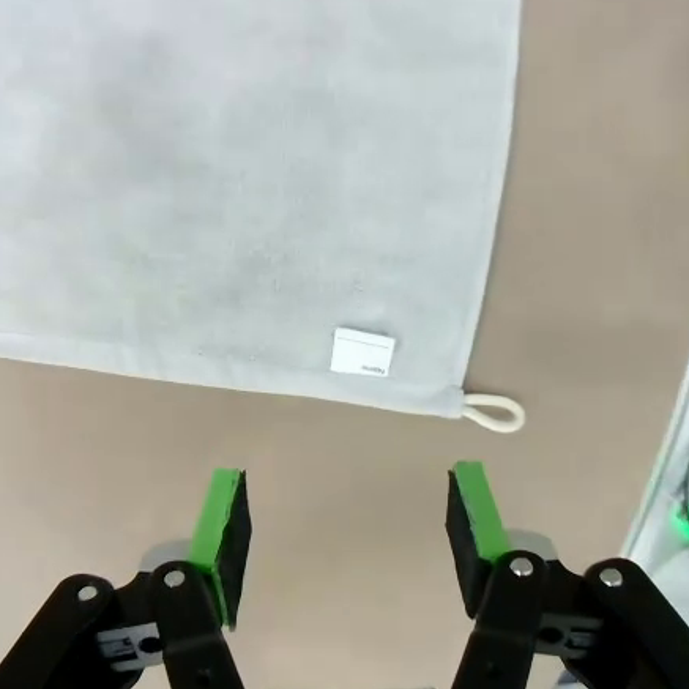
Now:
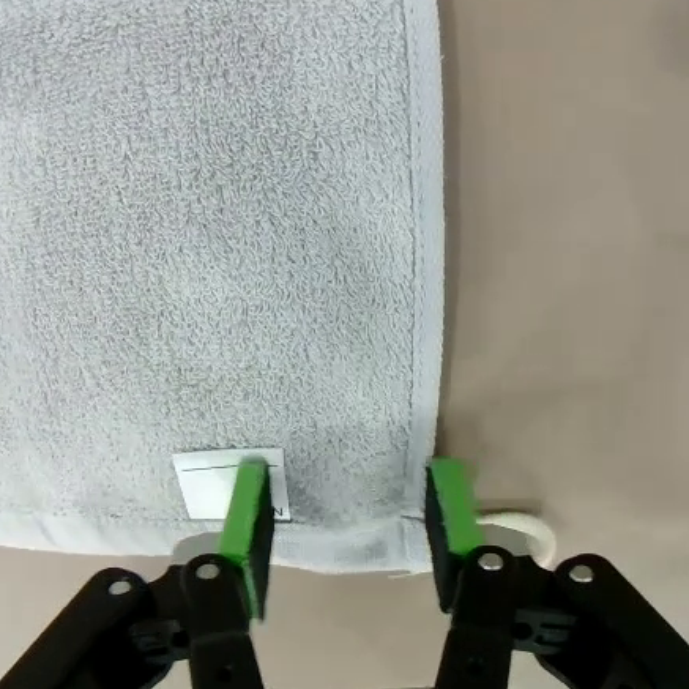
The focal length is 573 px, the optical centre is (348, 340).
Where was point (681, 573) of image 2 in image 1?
[596, 466]
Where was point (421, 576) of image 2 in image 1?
[449, 428]
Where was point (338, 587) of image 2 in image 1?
[401, 429]
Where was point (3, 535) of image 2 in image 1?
[190, 373]
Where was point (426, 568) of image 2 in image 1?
[454, 422]
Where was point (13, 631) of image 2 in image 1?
[149, 459]
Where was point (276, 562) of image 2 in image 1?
[373, 404]
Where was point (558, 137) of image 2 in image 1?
[553, 206]
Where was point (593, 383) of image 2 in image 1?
[553, 327]
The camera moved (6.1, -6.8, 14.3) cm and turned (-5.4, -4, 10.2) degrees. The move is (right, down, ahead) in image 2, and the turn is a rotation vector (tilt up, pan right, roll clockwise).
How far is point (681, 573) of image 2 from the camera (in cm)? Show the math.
Same point in image 1: (596, 466)
Lens distortion: too large to triangulate
Depth: about 17.2 cm
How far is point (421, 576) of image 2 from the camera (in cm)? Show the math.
Same point in image 1: (449, 428)
Lens distortion: too large to triangulate
Depth: about 17.1 cm
